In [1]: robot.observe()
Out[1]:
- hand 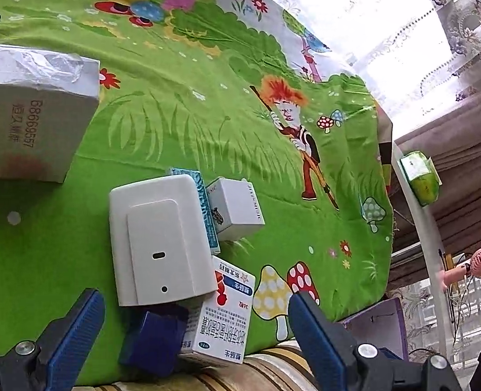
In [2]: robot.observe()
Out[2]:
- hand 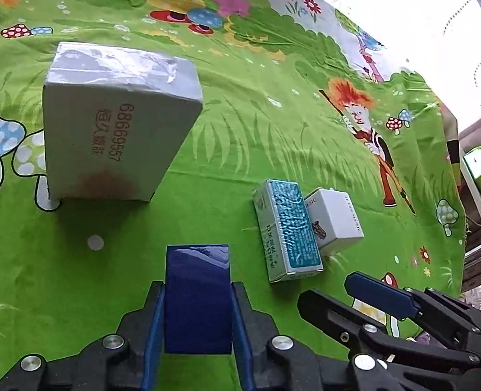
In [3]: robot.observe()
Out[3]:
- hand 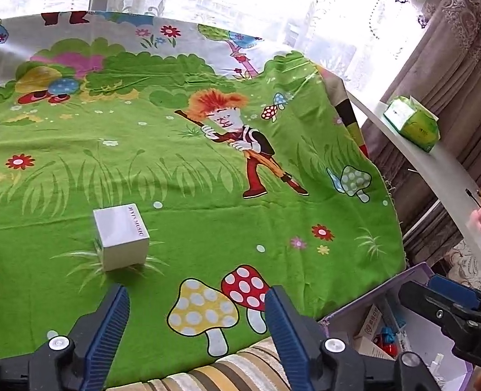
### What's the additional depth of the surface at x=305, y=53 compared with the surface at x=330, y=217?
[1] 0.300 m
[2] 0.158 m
[1] 0.300 m

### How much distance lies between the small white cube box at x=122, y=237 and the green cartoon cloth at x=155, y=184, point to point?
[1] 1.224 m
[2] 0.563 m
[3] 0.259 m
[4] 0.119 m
[4] 0.119 m

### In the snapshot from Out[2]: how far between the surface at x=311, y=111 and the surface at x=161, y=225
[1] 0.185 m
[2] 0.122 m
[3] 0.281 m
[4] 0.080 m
[3] 0.281 m

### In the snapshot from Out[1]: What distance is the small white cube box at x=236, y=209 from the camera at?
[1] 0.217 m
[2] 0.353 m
[1] 0.217 m

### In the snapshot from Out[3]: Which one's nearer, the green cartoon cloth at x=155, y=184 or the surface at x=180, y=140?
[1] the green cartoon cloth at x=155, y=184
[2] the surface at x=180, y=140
[1] the green cartoon cloth at x=155, y=184

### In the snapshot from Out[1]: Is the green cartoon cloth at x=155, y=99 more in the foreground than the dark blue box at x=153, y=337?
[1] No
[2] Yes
[1] No

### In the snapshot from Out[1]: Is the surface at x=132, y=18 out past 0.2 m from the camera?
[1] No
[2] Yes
[2] Yes

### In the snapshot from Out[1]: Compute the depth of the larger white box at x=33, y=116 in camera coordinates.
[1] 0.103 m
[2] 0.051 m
[1] 0.103 m

